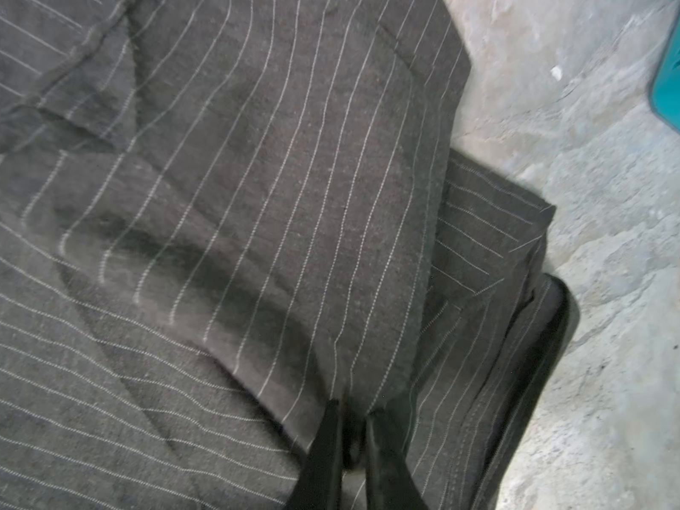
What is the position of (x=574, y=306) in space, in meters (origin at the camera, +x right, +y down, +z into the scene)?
(0.143, 0.029, 0.169)

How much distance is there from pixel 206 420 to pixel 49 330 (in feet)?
0.263

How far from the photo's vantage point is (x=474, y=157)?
0.175 metres

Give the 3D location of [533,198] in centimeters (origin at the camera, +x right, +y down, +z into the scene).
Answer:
(11.7, -3.2, 16.8)

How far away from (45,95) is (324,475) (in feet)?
0.573

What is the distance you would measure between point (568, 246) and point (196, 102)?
234 mm

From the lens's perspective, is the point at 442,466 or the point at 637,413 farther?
the point at 637,413

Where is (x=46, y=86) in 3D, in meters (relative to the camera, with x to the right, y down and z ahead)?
(-0.125, -0.067, 0.126)

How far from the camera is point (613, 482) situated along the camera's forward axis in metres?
0.199

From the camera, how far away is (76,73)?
12.9cm

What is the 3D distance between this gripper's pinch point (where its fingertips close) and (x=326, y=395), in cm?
4.6

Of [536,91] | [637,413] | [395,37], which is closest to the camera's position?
[395,37]

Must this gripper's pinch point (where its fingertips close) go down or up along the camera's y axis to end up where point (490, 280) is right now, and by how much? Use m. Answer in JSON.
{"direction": "up", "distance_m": 0.036}

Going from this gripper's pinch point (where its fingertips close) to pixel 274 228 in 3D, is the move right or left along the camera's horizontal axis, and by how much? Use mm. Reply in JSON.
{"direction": "left", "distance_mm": 34}

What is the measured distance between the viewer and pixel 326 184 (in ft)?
0.461

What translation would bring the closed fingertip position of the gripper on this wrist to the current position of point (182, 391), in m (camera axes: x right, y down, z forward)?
(-0.079, 0.012, 0.046)

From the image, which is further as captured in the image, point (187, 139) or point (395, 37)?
point (395, 37)

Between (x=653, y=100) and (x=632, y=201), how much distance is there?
0.064 meters

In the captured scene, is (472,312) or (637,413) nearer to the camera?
(472,312)

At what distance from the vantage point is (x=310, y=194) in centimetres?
14.0

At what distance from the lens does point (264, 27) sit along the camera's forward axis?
14.2cm

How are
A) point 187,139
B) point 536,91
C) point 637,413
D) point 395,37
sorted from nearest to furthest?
point 187,139 < point 395,37 < point 536,91 < point 637,413

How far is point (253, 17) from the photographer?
14.1 centimetres

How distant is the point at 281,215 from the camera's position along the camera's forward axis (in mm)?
138

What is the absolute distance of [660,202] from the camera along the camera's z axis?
0.195 meters

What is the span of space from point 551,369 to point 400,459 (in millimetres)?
151

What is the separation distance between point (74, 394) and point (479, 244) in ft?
0.709
